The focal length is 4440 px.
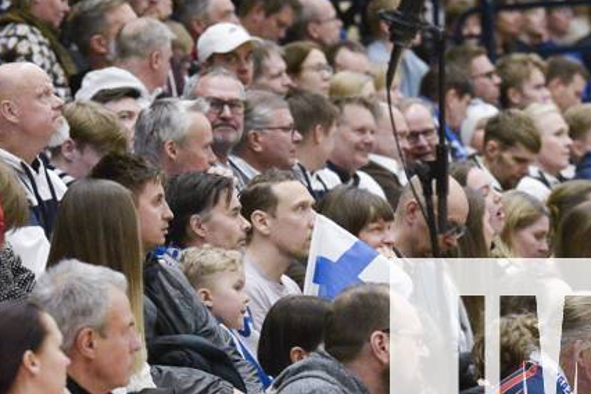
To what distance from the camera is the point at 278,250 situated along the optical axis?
55.7 ft

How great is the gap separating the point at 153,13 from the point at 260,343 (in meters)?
8.50

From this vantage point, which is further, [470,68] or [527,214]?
[470,68]

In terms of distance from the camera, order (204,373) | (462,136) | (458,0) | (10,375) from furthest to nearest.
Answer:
(458,0), (462,136), (204,373), (10,375)

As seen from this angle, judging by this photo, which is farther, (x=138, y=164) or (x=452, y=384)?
(x=138, y=164)

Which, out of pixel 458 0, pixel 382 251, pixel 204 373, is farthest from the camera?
pixel 458 0

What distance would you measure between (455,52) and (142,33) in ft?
22.0

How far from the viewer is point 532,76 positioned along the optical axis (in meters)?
26.7

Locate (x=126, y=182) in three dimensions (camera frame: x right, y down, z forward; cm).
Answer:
(-57, -5, 1499)

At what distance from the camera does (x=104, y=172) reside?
15.0 metres

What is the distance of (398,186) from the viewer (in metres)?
20.5

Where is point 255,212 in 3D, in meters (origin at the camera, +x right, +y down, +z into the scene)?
(-0.15, 0.06, 16.81)

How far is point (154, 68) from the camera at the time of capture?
20.1m

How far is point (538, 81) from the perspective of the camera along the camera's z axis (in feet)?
87.9

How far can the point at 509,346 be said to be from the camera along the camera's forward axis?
47.6ft

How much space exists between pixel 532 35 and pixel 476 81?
19.8ft

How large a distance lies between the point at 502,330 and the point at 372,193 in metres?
3.12

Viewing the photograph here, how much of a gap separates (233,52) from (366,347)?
909 centimetres

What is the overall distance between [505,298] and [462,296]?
186cm

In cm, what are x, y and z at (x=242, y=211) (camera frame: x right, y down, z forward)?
(-20, 6, 1703)

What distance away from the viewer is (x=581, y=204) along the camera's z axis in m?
19.5

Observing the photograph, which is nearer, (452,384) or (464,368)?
(452,384)

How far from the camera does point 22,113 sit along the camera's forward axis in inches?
633
